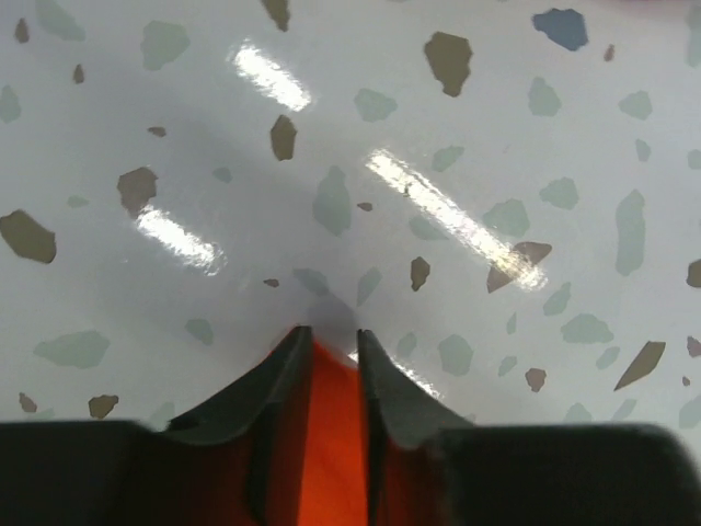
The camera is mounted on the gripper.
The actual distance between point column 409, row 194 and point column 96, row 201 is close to 10 centimetres.
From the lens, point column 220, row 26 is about 13 centimetres away.
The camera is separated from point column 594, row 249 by 16 centimetres.
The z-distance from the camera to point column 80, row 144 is 13 centimetres.
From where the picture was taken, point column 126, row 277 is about 14 centimetres away.
